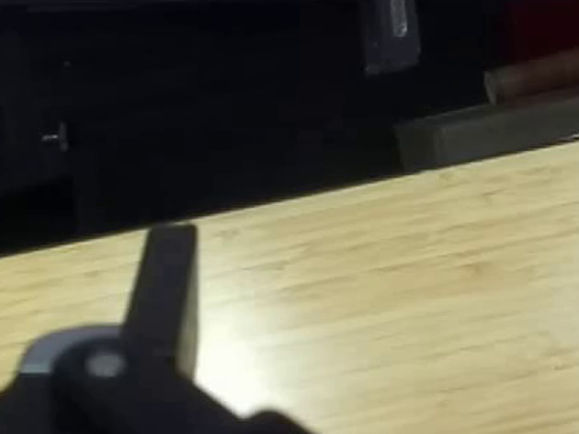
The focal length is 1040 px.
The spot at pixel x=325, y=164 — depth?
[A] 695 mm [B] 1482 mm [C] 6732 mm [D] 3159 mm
B

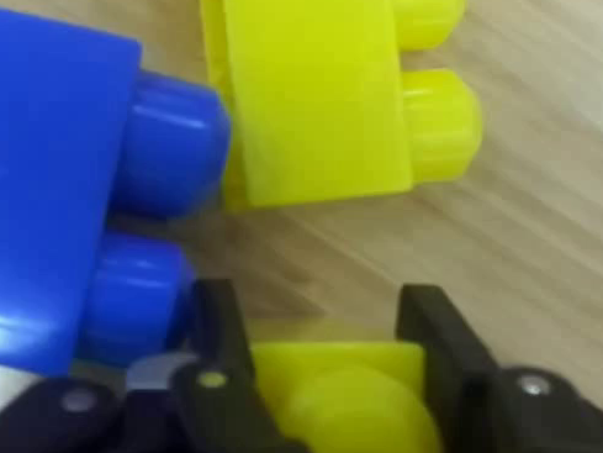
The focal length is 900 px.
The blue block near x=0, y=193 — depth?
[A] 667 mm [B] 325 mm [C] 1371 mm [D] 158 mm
D

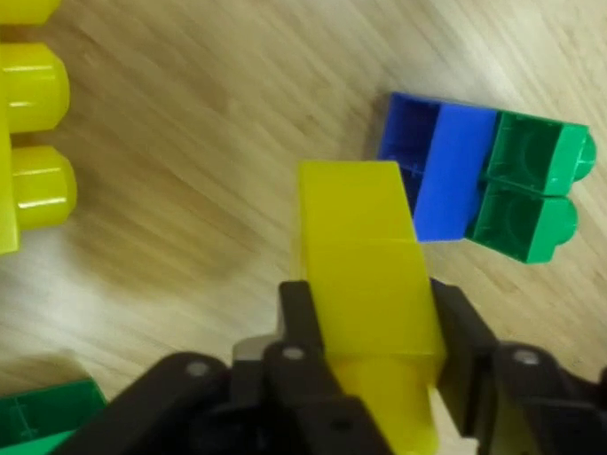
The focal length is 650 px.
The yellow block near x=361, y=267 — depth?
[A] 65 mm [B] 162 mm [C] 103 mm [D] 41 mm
B

